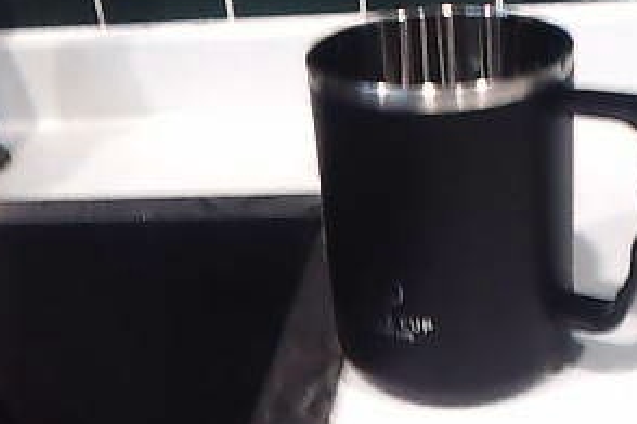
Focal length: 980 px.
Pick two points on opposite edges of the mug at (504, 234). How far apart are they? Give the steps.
Real size ≈ 13.1 cm
Edge pixels: (481, 8), (520, 387)
Apparent size = √((520 - 481)² + (387 - 8)²) = 381 px
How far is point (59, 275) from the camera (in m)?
0.473
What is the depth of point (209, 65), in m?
0.567
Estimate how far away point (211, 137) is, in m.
0.554
